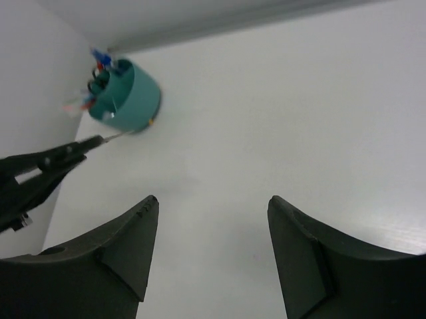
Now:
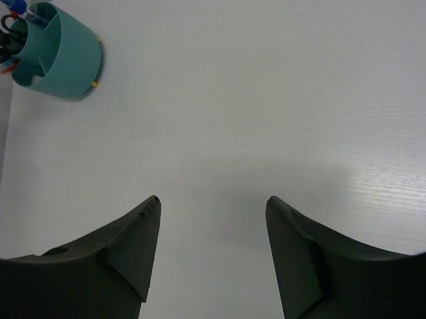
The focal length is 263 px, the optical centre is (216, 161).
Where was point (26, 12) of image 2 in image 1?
[110, 65]
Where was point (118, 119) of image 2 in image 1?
[167, 152]
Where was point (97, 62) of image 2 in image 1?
[155, 104]
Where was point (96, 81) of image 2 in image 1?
[152, 119]
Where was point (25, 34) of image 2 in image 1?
[106, 81]
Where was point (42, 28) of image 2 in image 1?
[120, 78]
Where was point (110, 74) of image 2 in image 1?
[165, 115]
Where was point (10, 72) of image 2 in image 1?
[87, 108]
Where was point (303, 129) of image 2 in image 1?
[328, 172]
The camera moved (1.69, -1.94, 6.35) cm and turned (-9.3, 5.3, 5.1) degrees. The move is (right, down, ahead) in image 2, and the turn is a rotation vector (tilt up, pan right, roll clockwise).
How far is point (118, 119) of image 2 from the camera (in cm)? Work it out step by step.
Same point in image 1: (167, 152)
Lens distortion: small
Corrected for the turn = (167, 152) rotated by (9.3, -5.3, -5.1) degrees = (138, 114)
Parallax in x = 138 - 118 = 20 px
Pixels from centre = 138 - 216 = -78 px
Depth = (focal length * move right - pixels from centre * move ahead) / parallax = (263 * 1.69 - (-78) * 6.35) / 20 = (444.47 - (-495.3)) / 20 = 939.77 / 20 = 47.0 cm
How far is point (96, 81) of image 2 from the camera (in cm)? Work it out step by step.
Same point in image 1: (152, 119)
Lens distortion: small
Corrected for the turn = (152, 119) rotated by (9.3, -5.3, -5.1) degrees = (117, 79)
Parallax in x = 117 - 96 = 21 px
Pixels from centre = 117 - 216 = -99 px
Depth = (focal length * move right - pixels from centre * move ahead) / parallax = (263 * 1.69 - (-99) * 6.35) / 21 = (444.47 - (-628.65)) / 21 = 1073.12 / 21 = 51.1 cm
